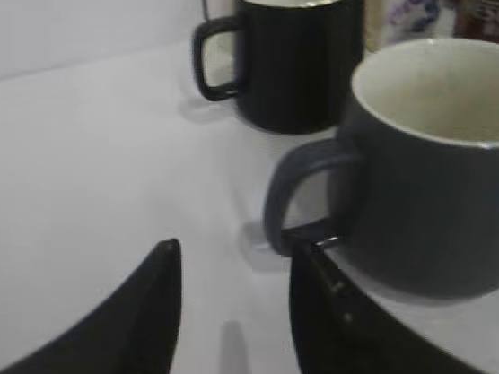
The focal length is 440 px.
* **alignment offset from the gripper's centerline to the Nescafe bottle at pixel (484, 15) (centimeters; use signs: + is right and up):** +15.8, +5.7
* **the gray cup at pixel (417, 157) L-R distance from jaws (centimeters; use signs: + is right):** +6.4
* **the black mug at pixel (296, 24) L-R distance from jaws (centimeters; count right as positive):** +3.7
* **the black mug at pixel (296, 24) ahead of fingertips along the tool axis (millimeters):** 159
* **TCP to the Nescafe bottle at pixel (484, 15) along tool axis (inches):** 7.5
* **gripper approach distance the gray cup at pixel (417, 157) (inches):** 1.7
